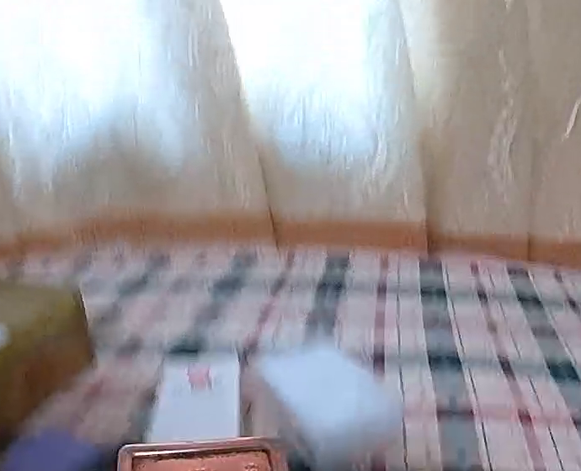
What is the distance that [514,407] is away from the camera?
26.1cm

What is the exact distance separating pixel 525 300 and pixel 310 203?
0.213m

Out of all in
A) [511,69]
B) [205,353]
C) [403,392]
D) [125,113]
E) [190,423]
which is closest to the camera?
[190,423]

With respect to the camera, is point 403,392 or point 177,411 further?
point 403,392

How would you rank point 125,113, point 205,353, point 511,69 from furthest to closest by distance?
point 125,113 > point 511,69 > point 205,353

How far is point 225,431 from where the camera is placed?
21.0 cm

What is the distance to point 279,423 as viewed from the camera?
23.8cm

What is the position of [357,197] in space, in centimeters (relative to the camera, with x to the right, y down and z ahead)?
(6.2, -3.7, 47.7)

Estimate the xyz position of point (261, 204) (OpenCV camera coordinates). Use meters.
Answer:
(-0.027, -0.030, 0.498)

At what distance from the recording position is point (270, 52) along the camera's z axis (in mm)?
440

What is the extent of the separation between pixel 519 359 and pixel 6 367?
12.31 inches

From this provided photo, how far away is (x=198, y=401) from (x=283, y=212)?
0.950 ft

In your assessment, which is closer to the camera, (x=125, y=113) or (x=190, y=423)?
(x=190, y=423)

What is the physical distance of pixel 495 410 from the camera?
260 mm

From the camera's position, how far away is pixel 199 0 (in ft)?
1.358

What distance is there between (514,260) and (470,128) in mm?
131

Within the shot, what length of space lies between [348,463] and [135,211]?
0.380m

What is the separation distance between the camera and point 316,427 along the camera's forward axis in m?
0.220

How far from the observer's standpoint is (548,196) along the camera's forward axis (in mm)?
449

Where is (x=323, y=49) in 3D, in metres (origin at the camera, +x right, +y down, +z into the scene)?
(0.033, -0.163, 0.427)

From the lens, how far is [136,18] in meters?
0.440

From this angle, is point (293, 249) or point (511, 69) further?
point (293, 249)

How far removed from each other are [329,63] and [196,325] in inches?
9.77
